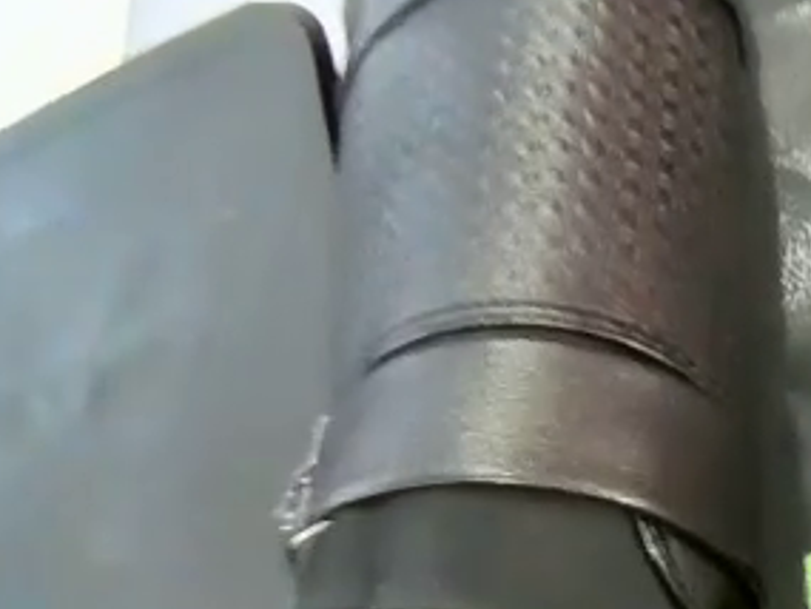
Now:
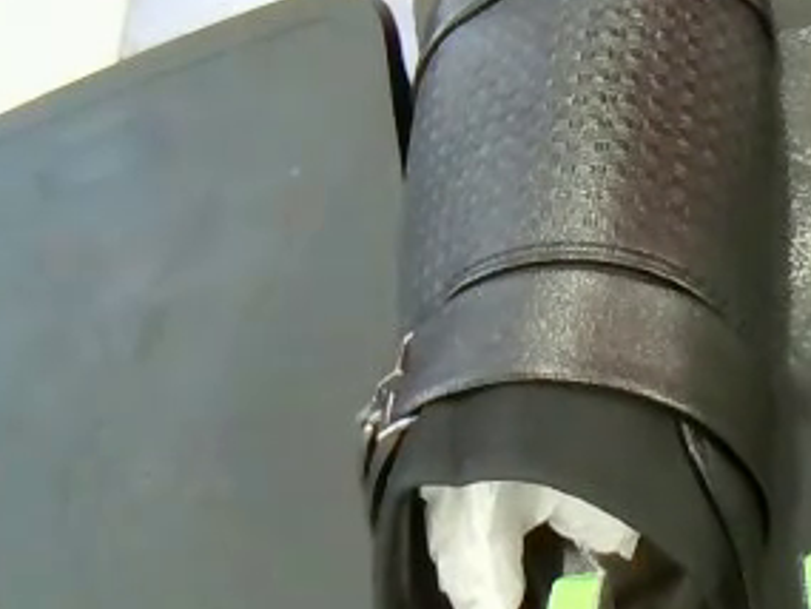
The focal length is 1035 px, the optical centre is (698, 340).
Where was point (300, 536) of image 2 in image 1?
[267, 608]
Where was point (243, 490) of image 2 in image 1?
[204, 561]
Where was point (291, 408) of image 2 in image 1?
[246, 471]
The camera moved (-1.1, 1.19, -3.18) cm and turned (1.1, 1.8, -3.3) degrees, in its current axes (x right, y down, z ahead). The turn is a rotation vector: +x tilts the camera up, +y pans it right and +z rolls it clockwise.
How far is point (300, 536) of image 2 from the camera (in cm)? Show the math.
Same point in image 1: (267, 608)
Lens distortion: too large to triangulate
Depth ≈ 26.8 cm
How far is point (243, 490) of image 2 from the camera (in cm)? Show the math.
Same point in image 1: (204, 561)
Lens distortion: too large to triangulate
Depth ≈ 27.0 cm
